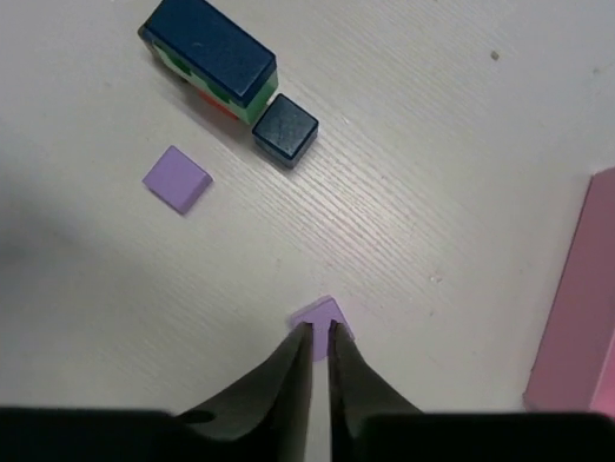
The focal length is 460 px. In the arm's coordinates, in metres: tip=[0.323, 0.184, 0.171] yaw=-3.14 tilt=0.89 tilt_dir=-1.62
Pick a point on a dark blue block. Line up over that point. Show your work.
Dark blue block: at (284, 133)
Where the gripper would land: (316, 310)
Error right in the picture ≈ -0.020 m
Error up in the picture ≈ 0.106 m
Picture right, in the arm's axes = (cos(yaw), sin(yaw)) = (cos(-3.14), sin(-3.14)) = (-1.000, -0.002)
Picture up, in the arm's axes = (-sin(yaw), cos(yaw)) = (0.002, -1.000)
Move = error right × picture right + error up × picture up = -0.020 × (-1.000, -0.002) + 0.106 × (0.002, -1.000) = (0.020, -0.106) m
New position = tip + move = (0.323, 0.184) + (0.020, -0.106) = (0.343, 0.078) m
Length of the move = √(0.020² + (-0.106)²) = 0.108 m
Already lined up (within 0.02 m)? 0.108 ≥ 0.02, so no
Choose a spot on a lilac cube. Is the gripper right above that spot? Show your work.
Lilac cube: at (177, 180)
Where the gripper would land: (316, 310)
Error right in the picture ≈ -0.087 m
Error up in the picture ≈ 0.079 m
Picture right, in the arm's axes = (cos(yaw), sin(yaw)) = (cos(-3.14), sin(-3.14)) = (-1.000, -0.002)
Picture up, in the arm's axes = (-sin(yaw), cos(yaw)) = (0.002, -1.000)
Move = error right × picture right + error up × picture up = -0.087 × (-1.000, -0.002) + 0.079 × (0.002, -1.000) = (0.087, -0.079) m
New position = tip + move = (0.323, 0.184) + (0.087, -0.079) = (0.410, 0.105) m
Length of the move = √(0.087² + (-0.079)²) = 0.118 m
Lined up (within 0.02 m)? 0.118 ≥ 0.02, so no
